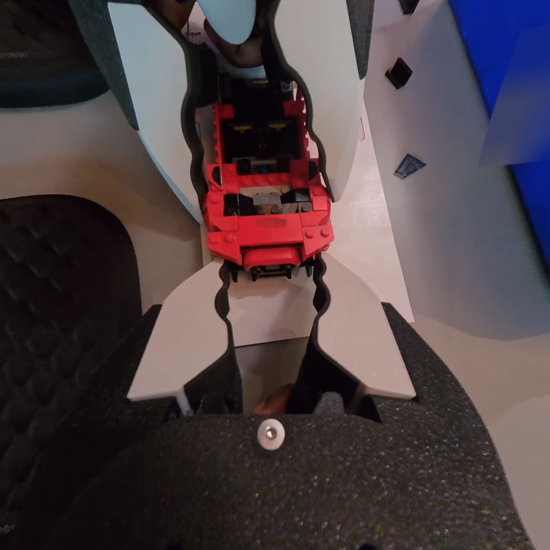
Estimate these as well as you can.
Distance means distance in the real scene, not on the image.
A straight line from the spot at pixel [499, 27] to the spot at pixel [264, 375] would be 27.7 centimeters long.
A straight line from the spot at pixel [408, 132] to the spot at pixel [114, 246] would be 21.8 centimeters long.
A straight line from the spot at pixel [484, 257] to the spot at pixel [532, 301] would be 4.2 centimeters long.
Measured from the camera, the spot at pixel [499, 27] is 15.4 centimeters away.
Between the spot at pixel [114, 246] and the spot at pixel [333, 262], the one that lies farther from the camera is the spot at pixel [114, 246].
The picture puts the spot at pixel [532, 301] at a depth of 15.5 centimeters.
From where the picture was taken, the spot at pixel [484, 257] is about 15.9 centimeters away.
